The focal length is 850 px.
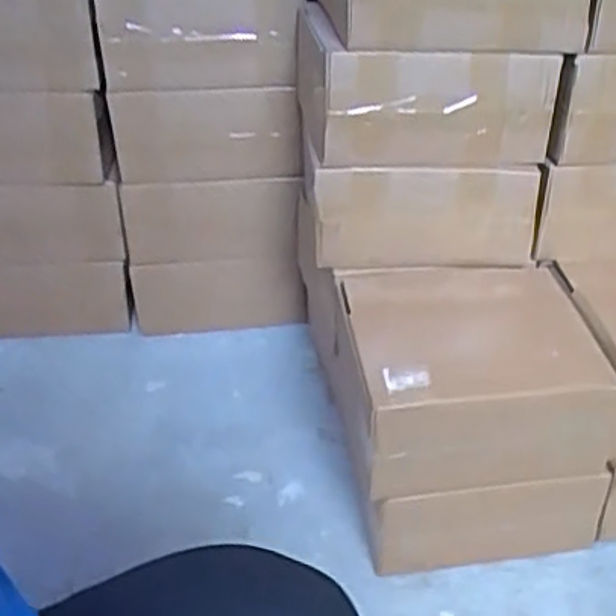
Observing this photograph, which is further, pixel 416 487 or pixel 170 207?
pixel 170 207

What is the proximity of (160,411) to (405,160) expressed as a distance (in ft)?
1.609

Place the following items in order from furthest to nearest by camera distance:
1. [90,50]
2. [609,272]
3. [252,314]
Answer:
[252,314]
[90,50]
[609,272]

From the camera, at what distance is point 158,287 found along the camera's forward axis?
4.044 feet

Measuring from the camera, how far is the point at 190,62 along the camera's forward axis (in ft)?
3.507

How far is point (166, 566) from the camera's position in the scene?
0.429m

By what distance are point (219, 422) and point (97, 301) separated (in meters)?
0.264

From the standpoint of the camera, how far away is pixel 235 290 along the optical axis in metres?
1.220

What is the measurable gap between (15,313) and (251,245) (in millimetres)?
342

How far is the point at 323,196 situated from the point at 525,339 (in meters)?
0.260

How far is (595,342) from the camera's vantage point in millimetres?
842

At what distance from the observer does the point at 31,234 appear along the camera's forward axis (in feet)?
3.931

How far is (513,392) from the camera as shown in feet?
2.587

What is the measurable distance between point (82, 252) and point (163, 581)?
847 mm

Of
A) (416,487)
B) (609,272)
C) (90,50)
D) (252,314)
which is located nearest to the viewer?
(416,487)

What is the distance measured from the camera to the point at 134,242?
1.210 meters

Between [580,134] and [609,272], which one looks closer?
[580,134]

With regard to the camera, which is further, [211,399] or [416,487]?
[211,399]

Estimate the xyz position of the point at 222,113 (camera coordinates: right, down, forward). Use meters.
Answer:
(-0.106, -0.245, 1.096)

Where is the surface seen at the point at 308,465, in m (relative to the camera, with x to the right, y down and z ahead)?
(0.002, 0.197, 1.064)

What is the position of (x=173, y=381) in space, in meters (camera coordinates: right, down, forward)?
(-0.181, 0.101, 1.181)

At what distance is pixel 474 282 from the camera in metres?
0.943

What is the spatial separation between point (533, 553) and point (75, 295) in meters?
0.711
